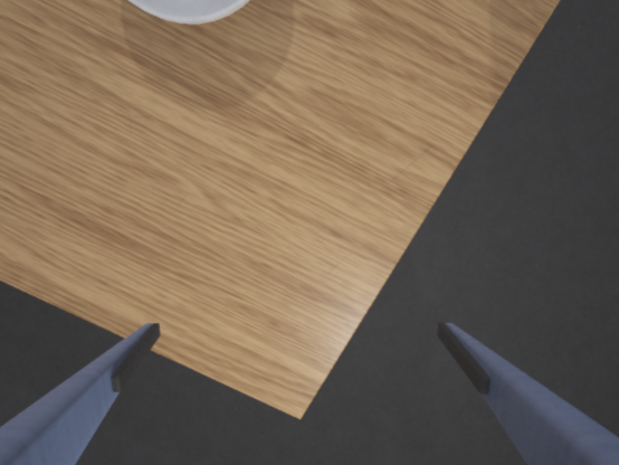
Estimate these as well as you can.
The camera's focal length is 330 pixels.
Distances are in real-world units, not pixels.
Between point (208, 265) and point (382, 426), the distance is 122.6 centimeters.
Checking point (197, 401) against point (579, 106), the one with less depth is point (579, 106).
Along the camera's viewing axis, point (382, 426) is 128.5 centimeters out.
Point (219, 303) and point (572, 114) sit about 121.3 centimeters from each other.
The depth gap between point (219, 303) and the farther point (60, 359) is 80.4 centimeters.
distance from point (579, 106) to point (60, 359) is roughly 192.3 centimeters
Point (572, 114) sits 104.5 centimeters from the camera.
